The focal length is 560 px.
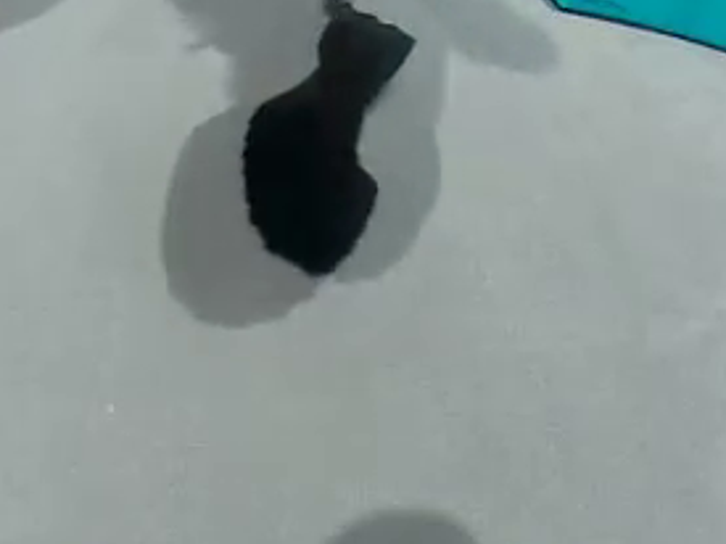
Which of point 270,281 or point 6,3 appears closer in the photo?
point 270,281

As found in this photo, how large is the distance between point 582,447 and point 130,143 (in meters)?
0.305

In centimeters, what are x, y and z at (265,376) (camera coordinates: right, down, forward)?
(-4.3, 4.6, 24.3)

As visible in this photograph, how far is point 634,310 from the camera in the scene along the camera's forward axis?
0.286 meters

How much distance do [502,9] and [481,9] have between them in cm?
2.2

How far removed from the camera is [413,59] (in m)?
0.397

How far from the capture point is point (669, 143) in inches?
15.02

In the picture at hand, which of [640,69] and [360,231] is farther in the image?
[640,69]

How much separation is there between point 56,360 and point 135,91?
0.680 feet

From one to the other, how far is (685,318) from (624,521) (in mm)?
130

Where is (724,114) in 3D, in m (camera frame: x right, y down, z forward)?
(0.335, -0.160, 0.429)

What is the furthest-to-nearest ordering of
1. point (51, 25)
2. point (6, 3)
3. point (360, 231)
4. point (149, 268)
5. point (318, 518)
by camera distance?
1. point (6, 3)
2. point (51, 25)
3. point (360, 231)
4. point (149, 268)
5. point (318, 518)

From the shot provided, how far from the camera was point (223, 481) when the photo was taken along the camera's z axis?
21.3 centimetres

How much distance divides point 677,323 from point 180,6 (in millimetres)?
440

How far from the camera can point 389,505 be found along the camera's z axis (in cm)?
21.5

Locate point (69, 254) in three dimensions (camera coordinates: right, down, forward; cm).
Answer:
(-15.5, -1.4, 27.2)

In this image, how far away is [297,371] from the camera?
0.246m

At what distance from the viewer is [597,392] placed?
0.255 meters

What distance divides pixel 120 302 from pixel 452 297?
16.5cm

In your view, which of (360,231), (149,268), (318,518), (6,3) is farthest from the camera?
(6,3)

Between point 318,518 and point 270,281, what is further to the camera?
point 270,281

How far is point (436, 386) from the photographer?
24.8 centimetres

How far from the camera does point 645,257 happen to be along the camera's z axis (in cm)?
30.9
